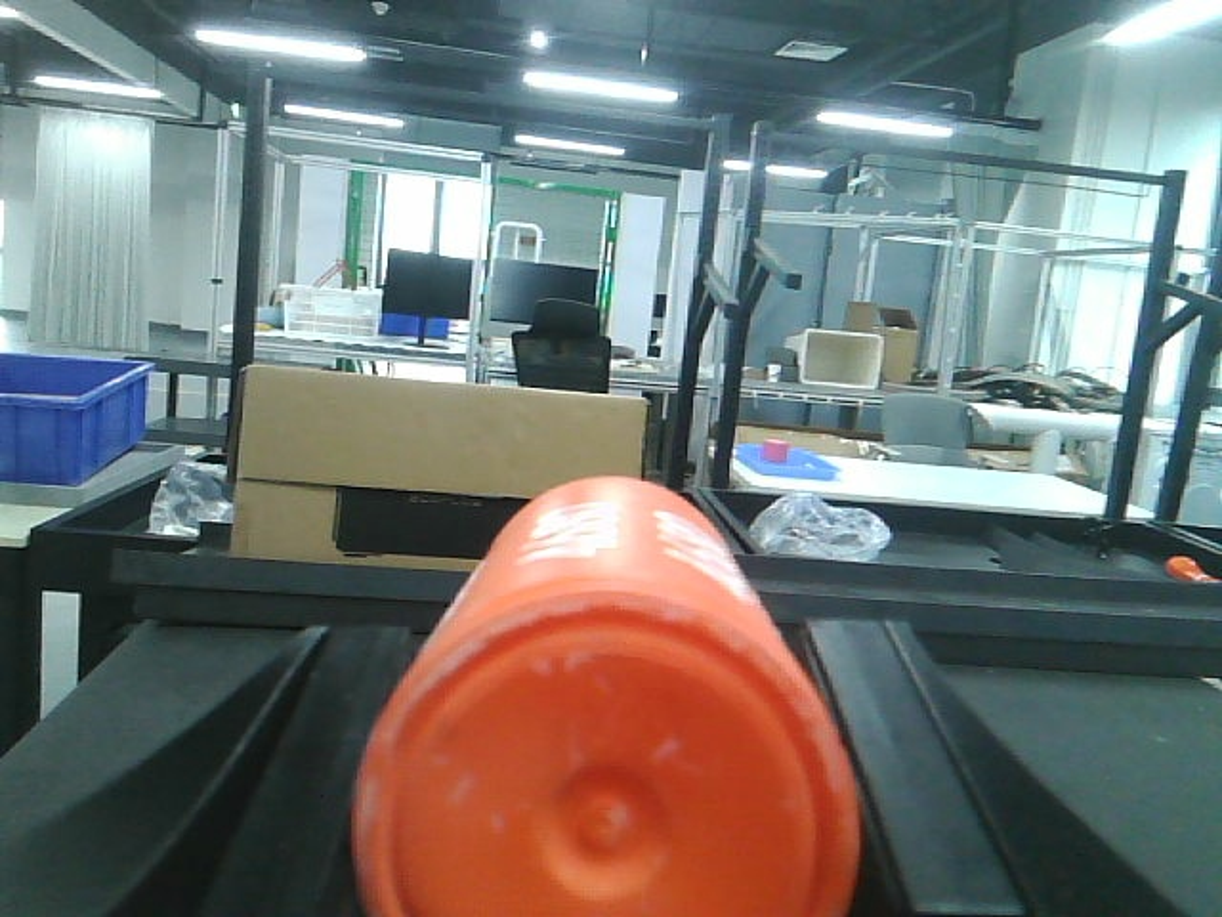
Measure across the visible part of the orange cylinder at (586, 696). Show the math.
Real size ≈ 3.7 cm
Opposite edges: (392, 696), (820, 696)
Size in pixels = 820 − 392 = 428 px
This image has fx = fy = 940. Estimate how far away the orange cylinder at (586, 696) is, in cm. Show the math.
Distance = focal length × real size / size in pixels = 940 × 3.7 / 428 = 8.1 cm
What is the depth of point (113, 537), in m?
1.277
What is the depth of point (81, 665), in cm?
125.3
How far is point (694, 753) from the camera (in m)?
0.081
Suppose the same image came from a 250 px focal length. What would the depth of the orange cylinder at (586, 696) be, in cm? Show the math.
Distance = focal length × real size / size in pixels = 250 × 3.7 / 428 = 2.2 cm
